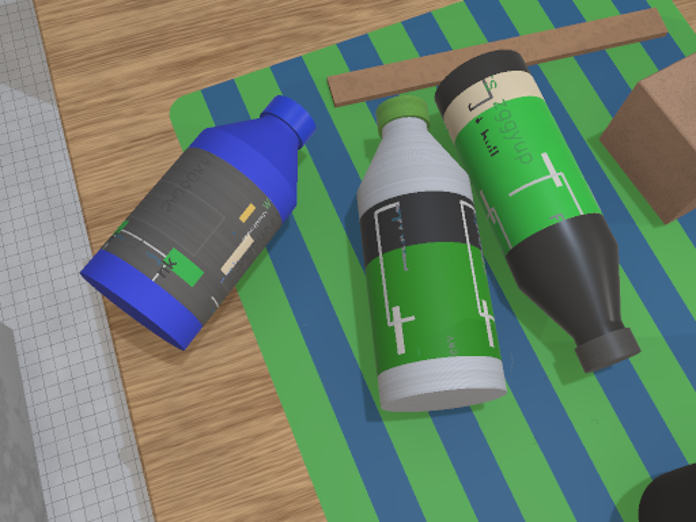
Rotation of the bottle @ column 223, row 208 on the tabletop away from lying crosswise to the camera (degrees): 56
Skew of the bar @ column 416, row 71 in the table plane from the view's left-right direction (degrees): 15
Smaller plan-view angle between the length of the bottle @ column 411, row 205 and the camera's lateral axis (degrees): 84
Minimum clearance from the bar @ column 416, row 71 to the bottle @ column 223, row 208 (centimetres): 3.7
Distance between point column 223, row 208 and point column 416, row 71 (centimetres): 17.3
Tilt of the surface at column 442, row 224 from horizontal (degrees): 13
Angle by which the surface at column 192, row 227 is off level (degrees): 16
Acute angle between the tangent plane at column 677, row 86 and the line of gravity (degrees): 90
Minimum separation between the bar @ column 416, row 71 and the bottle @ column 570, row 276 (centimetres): 2.0
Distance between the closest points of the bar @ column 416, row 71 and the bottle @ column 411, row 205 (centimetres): 3.2
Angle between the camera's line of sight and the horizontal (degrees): 69
